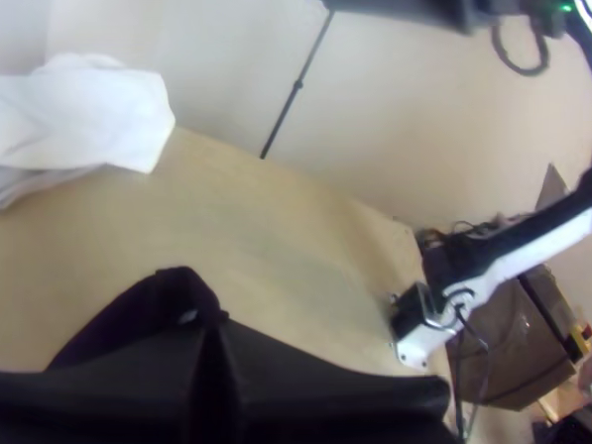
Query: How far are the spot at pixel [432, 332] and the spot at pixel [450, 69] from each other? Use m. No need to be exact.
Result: 1.3
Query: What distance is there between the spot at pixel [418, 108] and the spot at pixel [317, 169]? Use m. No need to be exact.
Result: 0.5
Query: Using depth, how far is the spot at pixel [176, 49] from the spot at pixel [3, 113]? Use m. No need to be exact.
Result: 1.2
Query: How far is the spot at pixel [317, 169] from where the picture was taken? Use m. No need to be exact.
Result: 1.5
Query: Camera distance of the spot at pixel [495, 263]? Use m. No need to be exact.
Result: 0.3
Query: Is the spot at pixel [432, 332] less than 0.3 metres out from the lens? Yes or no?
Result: no
